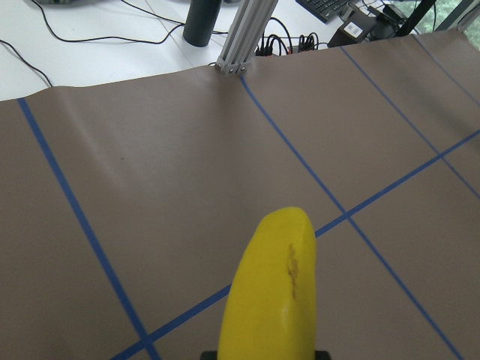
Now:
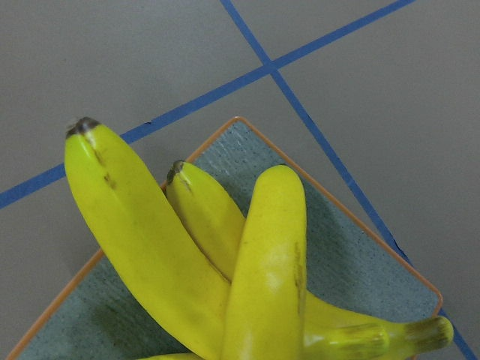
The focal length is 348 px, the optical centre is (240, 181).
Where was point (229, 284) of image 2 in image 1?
out of view
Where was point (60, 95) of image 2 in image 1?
out of view
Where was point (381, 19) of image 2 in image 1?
hidden
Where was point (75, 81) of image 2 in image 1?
out of view
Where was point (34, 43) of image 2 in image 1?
out of view
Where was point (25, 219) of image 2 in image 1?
out of view
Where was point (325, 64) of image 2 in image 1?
[200, 331]
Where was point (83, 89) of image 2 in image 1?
out of view
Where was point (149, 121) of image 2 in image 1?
out of view
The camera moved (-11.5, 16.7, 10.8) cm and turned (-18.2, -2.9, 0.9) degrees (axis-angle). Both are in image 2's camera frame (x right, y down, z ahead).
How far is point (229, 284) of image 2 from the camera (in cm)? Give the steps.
In image 1: out of view, so can't triangulate
Depth by eye ≈ 18.6 cm
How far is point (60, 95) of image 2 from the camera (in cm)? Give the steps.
In image 1: out of view, so can't triangulate
Depth by eye ≈ 28.0 cm
